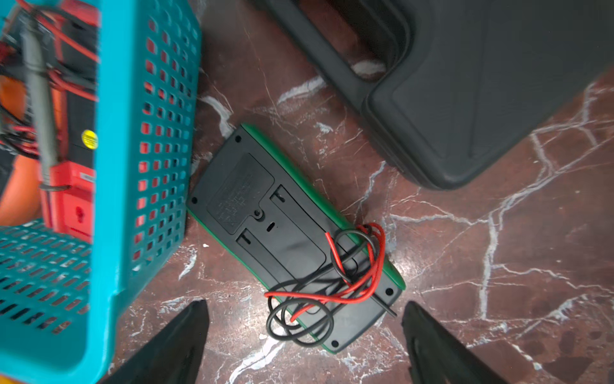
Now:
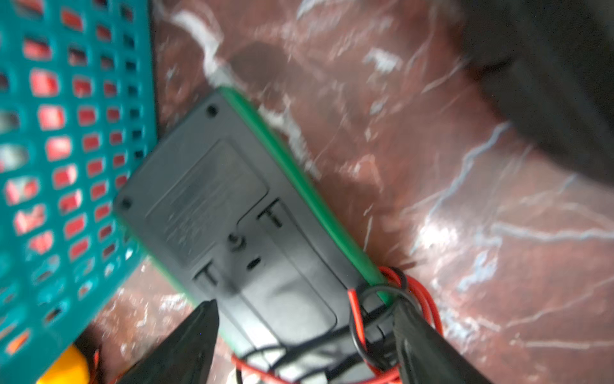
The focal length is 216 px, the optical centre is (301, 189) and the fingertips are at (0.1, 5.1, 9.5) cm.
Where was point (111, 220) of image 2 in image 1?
[164, 218]
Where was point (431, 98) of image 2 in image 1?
[349, 147]
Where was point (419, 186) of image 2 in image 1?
[348, 195]
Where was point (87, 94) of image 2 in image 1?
[159, 136]
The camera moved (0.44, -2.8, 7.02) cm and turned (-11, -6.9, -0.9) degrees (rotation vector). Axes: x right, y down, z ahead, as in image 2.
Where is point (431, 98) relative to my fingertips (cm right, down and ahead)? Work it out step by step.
Same point in image 1: (349, 147)
Lens distortion: small
With the camera's turn undone = (349, 147) rotated by (11, 6.9, 0.9) degrees = (382, 100)
Disparity in x = 382 − 431 = -49 px
Pixels from centre = 382 − 301 = 81 px
Depth = (focal length × move right − pixels from centre × move ahead) ÷ disparity = (216 × 0.44 − 81 × 7.02) ÷ (-49) = (95.04 − 568.62) ÷ (-49) = -473.58 ÷ (-49) = 9.7 cm
Right of the camera ≈ 5.9 cm
Down from the camera ≈ -3.8 cm
Offset = (right, down, depth) − fingertips = (5.9, -3.8, 9.7) − (0.1, 5.1, 9.5) = (5.8, -8.9, 0.2) cm
If I closed now, would that point be between the fingertips? no
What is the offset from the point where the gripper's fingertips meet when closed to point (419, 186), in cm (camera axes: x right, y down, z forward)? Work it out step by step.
Same point in image 1: (348, 195)
Lens distortion: small
With the camera's turn undone = (348, 195) rotated by (11, 6.9, 0.9) degrees = (377, 154)
Disparity in x = 377 − 419 = -42 px
Pixels from centre = 377 − 301 = 76 px
Depth = (focal length × move right − pixels from centre × move ahead) ÷ disparity = (216 × 0.44 − 76 × 7.02) ÷ (-42) = (95.04 − 533.52) ÷ (-42) = -438.48 ÷ (-42) = 10.4 cm
Right of the camera = (x − centre x) × depth ÷ focal length = (419 − 301) × 10.4 ÷ 216 = 5.7 cm
Down from the camera = (y − centre y) × depth ÷ focal length = (186 − 189) × 10.4 ÷ 216 = -0.1 cm
Offset = (right, down, depth) − fingertips = (5.7, -0.1, 10.4) − (0.1, 5.1, 9.5) = (5.6, -5.2, 0.9) cm
If I closed now, would that point be between the fingertips? no
